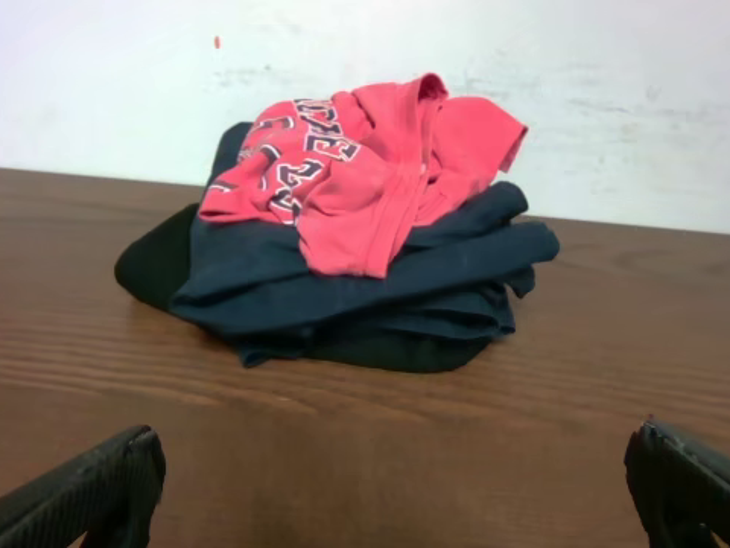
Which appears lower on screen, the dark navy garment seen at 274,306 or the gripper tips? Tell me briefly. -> In the frame, the gripper tips appear lower than the dark navy garment seen at 274,306.
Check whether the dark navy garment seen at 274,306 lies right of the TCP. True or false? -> False
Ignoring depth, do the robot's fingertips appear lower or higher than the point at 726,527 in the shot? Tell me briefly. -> The robot's fingertips are higher in the shot.
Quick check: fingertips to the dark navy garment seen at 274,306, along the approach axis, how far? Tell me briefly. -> 8.3 inches in the pointing direction.
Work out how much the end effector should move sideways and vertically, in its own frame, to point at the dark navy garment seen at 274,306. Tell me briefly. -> The gripper should go 3.2 inches left and 3.5 inches down.
